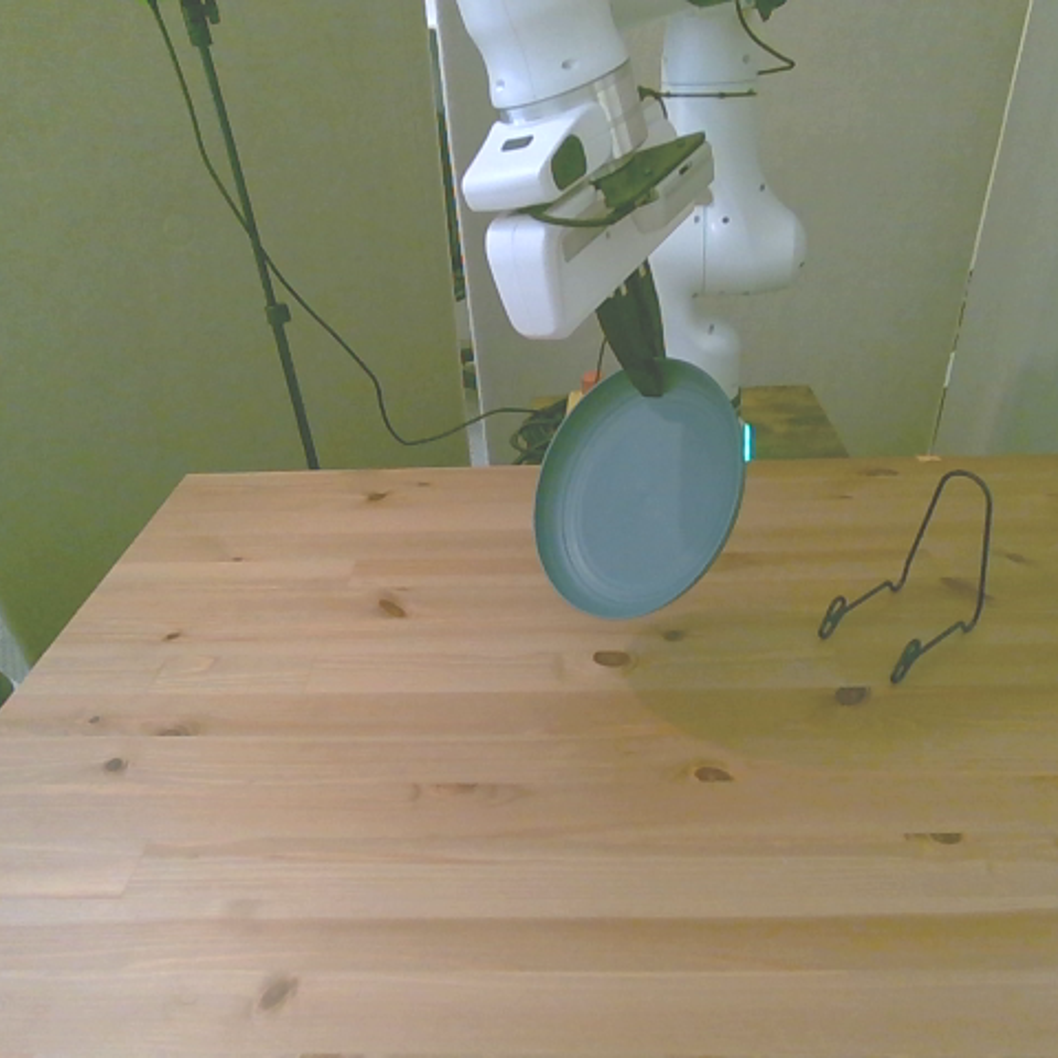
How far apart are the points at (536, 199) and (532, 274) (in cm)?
4.2
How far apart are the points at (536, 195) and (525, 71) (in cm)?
7.3
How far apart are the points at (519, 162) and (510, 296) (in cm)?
7.8
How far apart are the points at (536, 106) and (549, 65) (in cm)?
2.3
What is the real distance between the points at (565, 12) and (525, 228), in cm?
11.6
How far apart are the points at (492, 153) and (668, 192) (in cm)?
15.6
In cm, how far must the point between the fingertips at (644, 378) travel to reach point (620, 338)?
4.5
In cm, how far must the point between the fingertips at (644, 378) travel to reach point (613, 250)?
11.2
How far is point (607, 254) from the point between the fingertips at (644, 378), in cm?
11.5
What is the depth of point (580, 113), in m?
0.499
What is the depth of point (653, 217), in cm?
60.3
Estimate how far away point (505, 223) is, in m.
0.511
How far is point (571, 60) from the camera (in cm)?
49.1
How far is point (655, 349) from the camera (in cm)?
64.1
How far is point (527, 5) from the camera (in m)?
0.472
